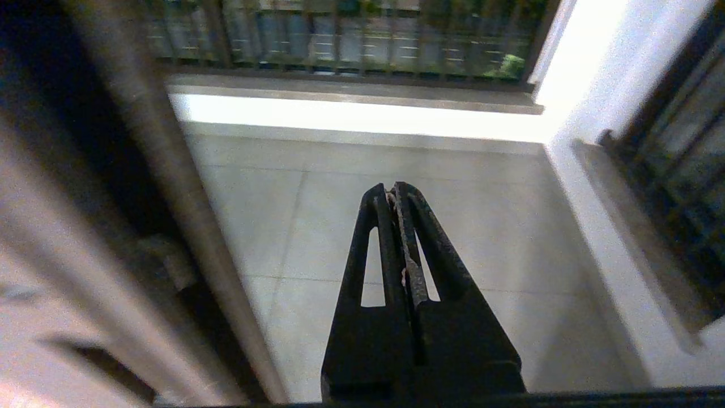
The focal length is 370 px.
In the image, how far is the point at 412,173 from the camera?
1.78 m

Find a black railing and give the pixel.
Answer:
[340, 39]

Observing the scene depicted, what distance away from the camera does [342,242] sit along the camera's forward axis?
5.690 feet

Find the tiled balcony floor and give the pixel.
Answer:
(482, 186)

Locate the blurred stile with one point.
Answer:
[158,186]
